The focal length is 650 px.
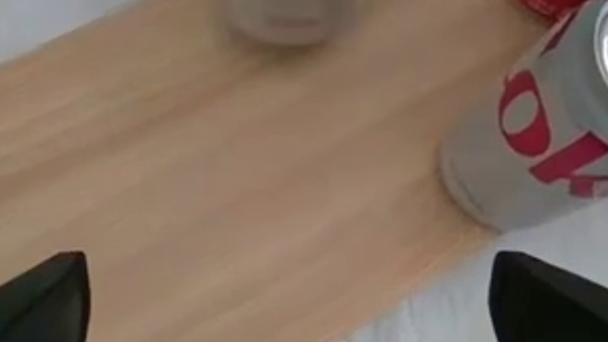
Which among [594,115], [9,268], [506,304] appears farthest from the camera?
[9,268]

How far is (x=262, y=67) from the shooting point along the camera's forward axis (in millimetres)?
326

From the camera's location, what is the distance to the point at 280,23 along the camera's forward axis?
1.014 feet

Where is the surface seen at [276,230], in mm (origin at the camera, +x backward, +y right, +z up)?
(-302, -13, -27)

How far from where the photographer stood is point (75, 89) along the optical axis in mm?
306

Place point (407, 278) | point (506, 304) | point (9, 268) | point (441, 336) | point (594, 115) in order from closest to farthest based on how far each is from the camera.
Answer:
point (506, 304) → point (594, 115) → point (9, 268) → point (407, 278) → point (441, 336)

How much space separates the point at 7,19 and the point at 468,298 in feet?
0.98

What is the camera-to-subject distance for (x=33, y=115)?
0.980ft

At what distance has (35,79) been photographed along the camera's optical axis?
0.30 metres

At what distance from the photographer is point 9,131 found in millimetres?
294

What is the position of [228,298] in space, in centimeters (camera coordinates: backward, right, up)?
(-28.9, -3.4, -5.7)

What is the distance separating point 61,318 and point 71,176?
0.22 metres

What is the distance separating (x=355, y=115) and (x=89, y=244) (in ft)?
0.46

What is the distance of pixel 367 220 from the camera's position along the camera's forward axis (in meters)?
0.31

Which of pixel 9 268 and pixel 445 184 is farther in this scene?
pixel 445 184

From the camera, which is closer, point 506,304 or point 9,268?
point 506,304

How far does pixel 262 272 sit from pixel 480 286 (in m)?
0.13

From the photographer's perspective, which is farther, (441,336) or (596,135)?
(441,336)

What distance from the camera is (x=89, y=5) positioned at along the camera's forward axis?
14.64 inches

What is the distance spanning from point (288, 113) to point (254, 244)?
0.07m

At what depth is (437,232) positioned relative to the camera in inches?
12.39

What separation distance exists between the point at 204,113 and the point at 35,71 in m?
0.08

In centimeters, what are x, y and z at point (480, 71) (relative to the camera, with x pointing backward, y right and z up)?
(-34.7, 8.9, 5.1)
